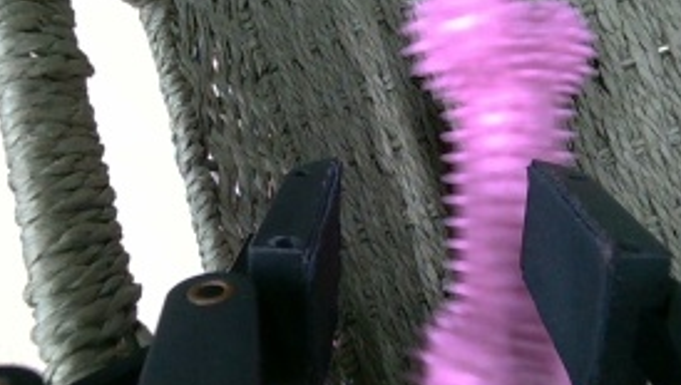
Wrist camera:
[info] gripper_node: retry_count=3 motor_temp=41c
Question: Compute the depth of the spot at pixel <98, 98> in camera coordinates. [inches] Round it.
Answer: 9 inches

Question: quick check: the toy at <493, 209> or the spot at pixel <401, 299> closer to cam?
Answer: the toy at <493, 209>

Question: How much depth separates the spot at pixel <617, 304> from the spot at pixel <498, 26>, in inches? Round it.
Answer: 3 inches

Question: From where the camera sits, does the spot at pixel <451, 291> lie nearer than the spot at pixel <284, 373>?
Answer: no

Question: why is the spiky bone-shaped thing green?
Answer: it's actually pink, not green.

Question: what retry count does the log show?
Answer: the log shows a retry count of 3.

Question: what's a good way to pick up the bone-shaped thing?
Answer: grip it gently around the narrow middle

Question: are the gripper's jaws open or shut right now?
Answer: they're open, with a gap between them.

